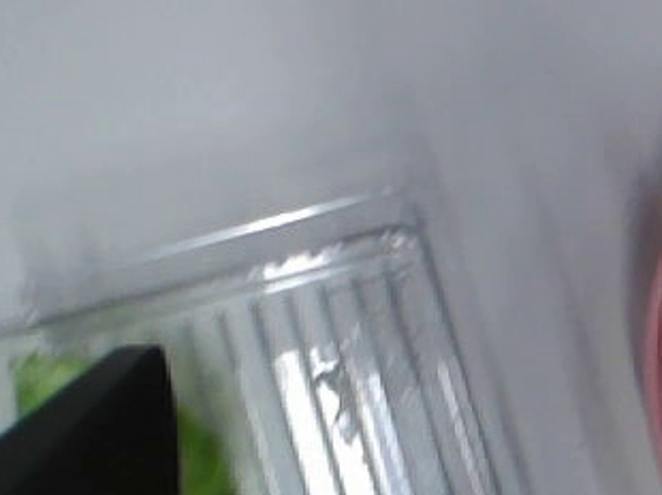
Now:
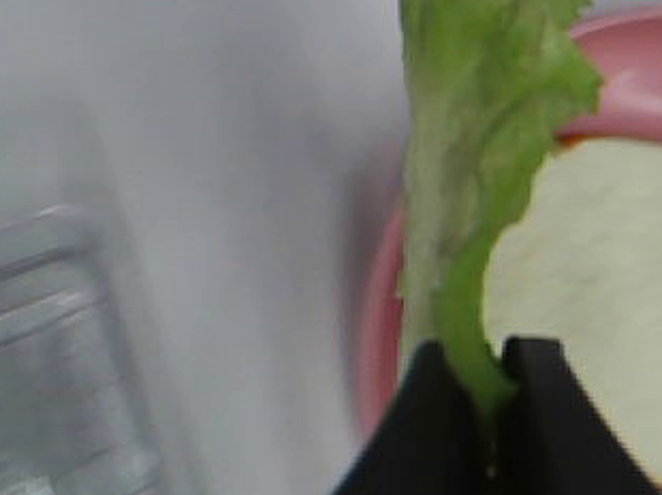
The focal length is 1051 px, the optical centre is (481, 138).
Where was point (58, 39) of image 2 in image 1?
[403, 42]
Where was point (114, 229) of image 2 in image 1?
[435, 207]
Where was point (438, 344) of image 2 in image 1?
on the gripper
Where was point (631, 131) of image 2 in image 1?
out of view
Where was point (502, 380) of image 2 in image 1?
on the gripper
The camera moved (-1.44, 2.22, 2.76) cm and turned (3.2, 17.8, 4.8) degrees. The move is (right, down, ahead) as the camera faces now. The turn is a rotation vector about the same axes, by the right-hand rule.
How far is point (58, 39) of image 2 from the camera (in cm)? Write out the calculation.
Same point in image 1: (403, 42)
Lens distortion: small
Corrected for the turn = (403, 42) rotated by (-3.2, -17.8, -4.8) degrees = (51, 118)
Shift in y = 118 − 39 = 79 px
Pixels from centre = 118 − 138 = -20 px
Depth = (focal length × move down − pixels from centre × move ahead) ÷ shift = (1051 × 2.22 − (-20) × 2.76) ÷ 79 = (2333.22 − (-55.2)) ÷ 79 = 2388.42 ÷ 79 = 30.2 cm
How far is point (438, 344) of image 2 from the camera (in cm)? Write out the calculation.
Same point in image 1: it moves with the camera, so can't triangulate
Estimated depth ≈ 11.3 cm
